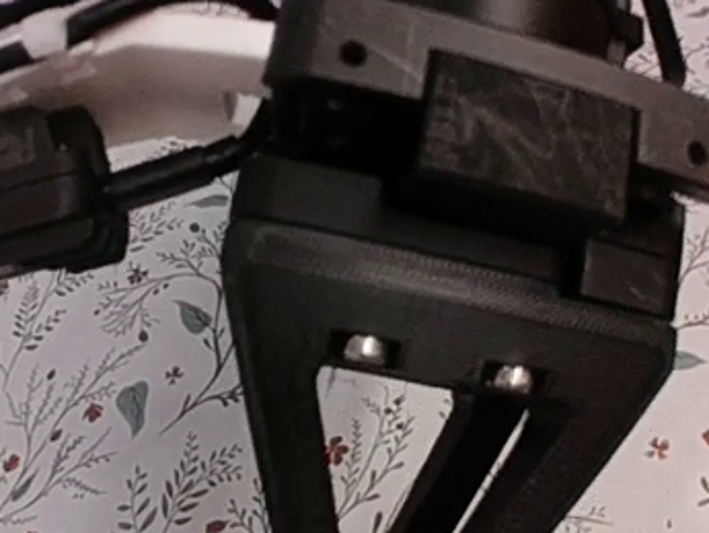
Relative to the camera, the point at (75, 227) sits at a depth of 0.107 m.
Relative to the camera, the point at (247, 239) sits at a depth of 0.088 m.
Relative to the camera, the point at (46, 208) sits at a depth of 0.104 m.
